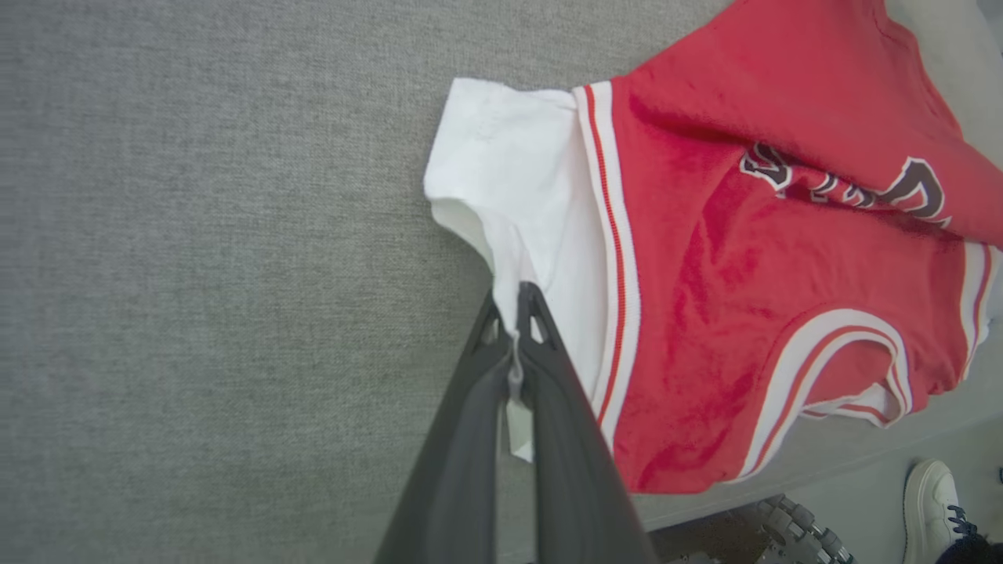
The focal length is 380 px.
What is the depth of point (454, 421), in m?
0.064
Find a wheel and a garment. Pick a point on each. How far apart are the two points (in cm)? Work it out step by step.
Wheel: pixel (792, 525), depth: about 39.9 cm
Garment: pixel (729, 259), depth: about 17.1 cm
Offset across the image: about 35.8 cm
Depth offset = 39.9 - 17.1 = 22.8 cm
Straight-line distance = sqrt(offset across the image^2 + depth offset^2) = sqrt(35.8^2 + 22.8^2) = 42.4 cm
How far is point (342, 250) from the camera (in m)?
0.129
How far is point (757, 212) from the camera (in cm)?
17.7
